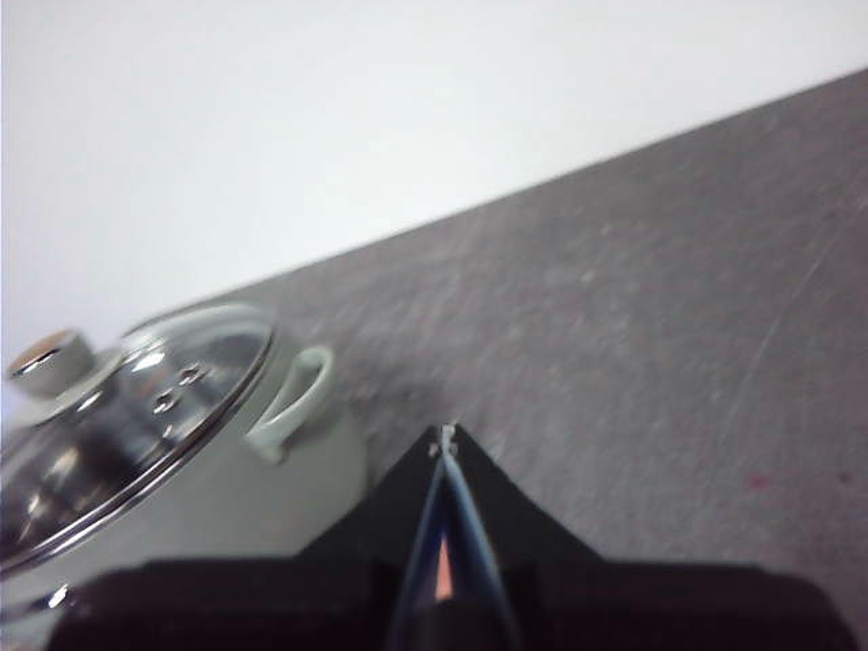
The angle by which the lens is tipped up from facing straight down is 63°.
